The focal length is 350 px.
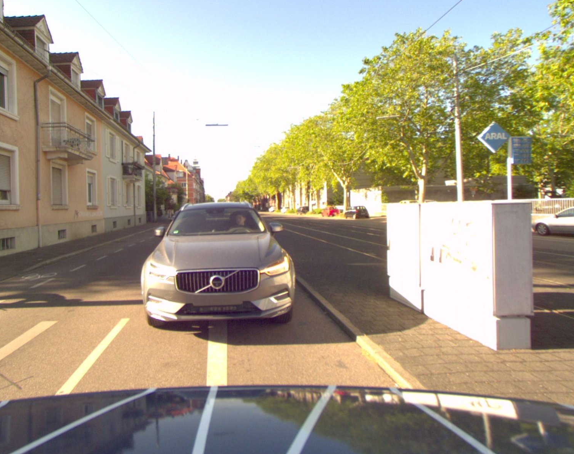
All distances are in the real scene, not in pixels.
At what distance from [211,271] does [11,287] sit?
640 centimetres

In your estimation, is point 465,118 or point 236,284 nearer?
point 236,284

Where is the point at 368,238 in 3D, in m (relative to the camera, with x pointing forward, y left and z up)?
(16.27, -3.26, -0.48)

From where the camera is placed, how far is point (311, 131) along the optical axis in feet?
148

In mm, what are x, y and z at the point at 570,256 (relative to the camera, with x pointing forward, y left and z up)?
(11282, -7327, -746)

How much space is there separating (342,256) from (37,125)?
1255 centimetres

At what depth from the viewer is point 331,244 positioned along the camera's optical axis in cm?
1411

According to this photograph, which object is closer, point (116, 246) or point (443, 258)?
point (443, 258)

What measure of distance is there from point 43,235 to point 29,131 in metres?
4.16

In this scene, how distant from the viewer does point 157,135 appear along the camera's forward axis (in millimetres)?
34921

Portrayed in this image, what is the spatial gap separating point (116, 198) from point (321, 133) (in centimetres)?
2676

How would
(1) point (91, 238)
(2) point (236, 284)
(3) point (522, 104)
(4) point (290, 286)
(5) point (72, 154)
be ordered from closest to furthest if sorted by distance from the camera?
1. (2) point (236, 284)
2. (4) point (290, 286)
3. (5) point (72, 154)
4. (1) point (91, 238)
5. (3) point (522, 104)

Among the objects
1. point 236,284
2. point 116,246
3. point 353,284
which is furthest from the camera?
point 116,246

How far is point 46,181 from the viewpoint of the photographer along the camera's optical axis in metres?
12.9

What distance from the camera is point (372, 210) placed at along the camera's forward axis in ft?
164

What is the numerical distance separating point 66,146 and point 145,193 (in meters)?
18.4

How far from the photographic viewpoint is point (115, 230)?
2237cm

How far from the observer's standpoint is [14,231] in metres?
10.6

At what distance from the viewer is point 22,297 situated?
20.4 ft

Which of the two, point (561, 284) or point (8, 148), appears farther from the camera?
point (8, 148)

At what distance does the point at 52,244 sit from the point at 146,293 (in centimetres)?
1277

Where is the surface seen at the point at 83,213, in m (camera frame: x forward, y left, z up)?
(16.76, 10.96, 0.70)

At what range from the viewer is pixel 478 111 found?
29245 millimetres
